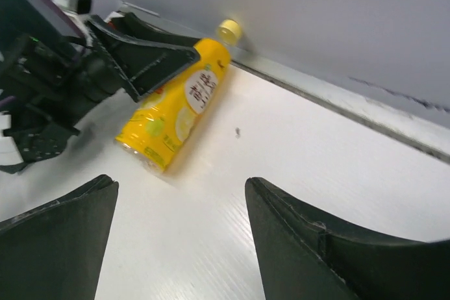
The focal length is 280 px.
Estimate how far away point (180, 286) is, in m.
0.26
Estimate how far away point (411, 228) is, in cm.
19.9
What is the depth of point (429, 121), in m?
0.23
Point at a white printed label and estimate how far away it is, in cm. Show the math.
Location: (201, 84)
Opposite edges: (186, 81), (211, 96)
Size in the image = √((211 − 186)² + (96 − 81)²) = 29 px
True size ≈ 3.6 cm
Depth = focal length × true size / size in the image = 280 × 3.6 / 29 = 34.8 cm
